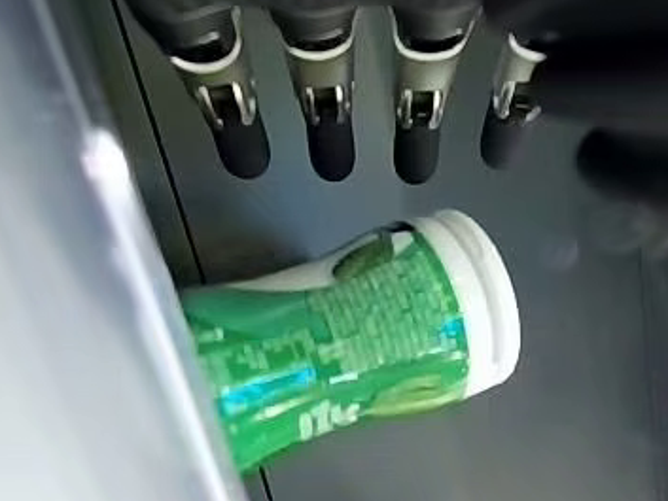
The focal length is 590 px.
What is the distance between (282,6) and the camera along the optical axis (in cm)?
8.7

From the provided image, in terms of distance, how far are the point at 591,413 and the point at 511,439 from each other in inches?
2.48

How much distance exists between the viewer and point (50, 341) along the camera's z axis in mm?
129

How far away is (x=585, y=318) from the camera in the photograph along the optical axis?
1.201 ft

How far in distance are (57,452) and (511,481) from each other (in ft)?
1.021

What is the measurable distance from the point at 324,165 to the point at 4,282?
0.095 m

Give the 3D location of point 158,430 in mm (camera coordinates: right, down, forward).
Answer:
(-41, 43, 142)

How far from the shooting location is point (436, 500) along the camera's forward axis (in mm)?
347

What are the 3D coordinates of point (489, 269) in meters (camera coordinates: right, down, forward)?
(0.041, 0.005, 0.152)

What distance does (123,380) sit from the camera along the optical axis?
13.9 cm

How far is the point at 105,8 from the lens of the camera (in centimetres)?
29.4

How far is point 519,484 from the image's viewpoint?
36.3 centimetres

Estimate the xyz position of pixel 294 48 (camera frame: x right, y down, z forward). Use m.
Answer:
(-0.008, -0.046, 0.142)

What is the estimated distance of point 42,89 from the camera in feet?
0.479

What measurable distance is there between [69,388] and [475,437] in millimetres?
279

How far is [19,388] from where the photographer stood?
124mm

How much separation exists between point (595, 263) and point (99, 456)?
0.321 meters
